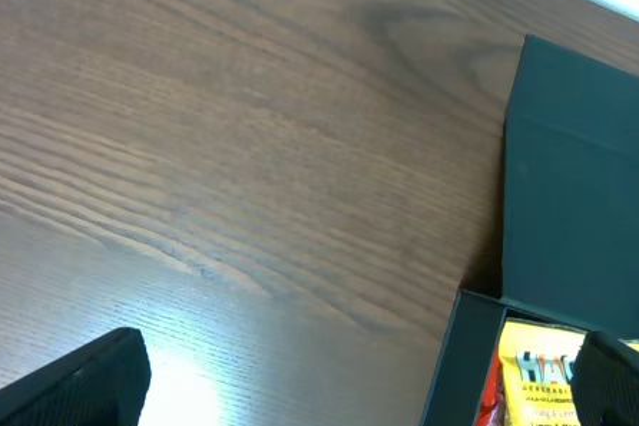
**If the red snack packet near (495,403) were nudged toward the picture's centre line, which way would it travel, left or right?**
left

**Once the image is turned upside down by a half-turn rotation, is the lid on the right or left of the red snack packet near (495,403)?**
left

